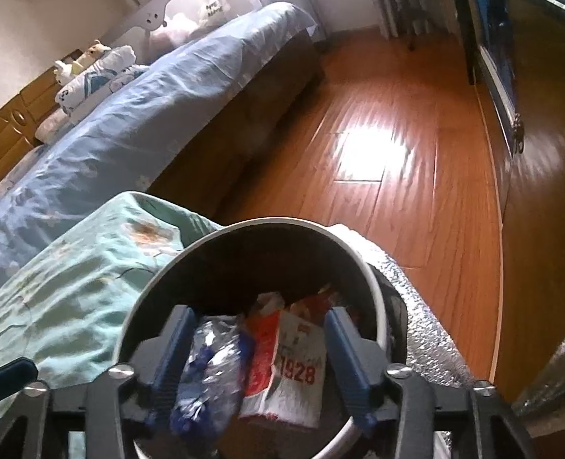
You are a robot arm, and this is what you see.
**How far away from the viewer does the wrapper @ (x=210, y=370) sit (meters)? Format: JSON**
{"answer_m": 0.20}

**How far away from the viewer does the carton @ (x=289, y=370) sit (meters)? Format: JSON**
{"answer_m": 0.21}

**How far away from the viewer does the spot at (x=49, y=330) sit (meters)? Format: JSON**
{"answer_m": 0.24}

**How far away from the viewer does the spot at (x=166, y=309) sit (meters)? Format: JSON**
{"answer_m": 0.25}

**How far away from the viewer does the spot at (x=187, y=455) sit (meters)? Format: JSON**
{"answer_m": 0.16}

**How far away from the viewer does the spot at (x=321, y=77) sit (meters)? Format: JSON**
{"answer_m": 1.64}

